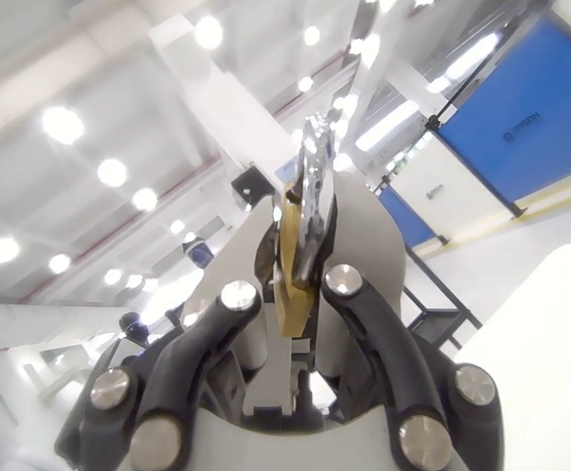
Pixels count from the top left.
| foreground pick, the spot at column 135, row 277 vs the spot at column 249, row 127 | the spot at column 249, row 127 |
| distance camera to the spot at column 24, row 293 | 5.17m |
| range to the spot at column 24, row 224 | 4.11m |
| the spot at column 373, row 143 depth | 5.98m |
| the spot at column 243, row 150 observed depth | 2.93m |
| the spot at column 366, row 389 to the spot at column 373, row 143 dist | 6.28m |
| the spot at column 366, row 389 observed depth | 0.09m |
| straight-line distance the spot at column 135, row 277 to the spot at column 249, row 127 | 4.32m |
